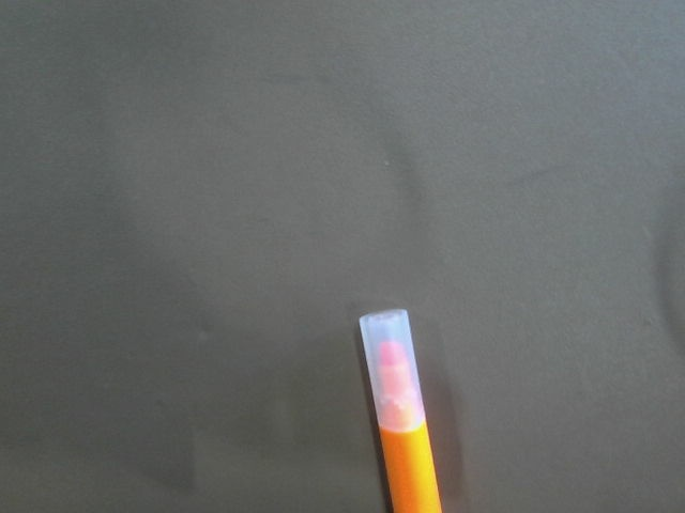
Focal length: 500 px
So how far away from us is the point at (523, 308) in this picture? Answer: 0.168 m
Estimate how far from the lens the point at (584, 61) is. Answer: 0.161 m
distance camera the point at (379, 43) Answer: 0.161 m
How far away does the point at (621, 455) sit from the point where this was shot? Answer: 0.171 m
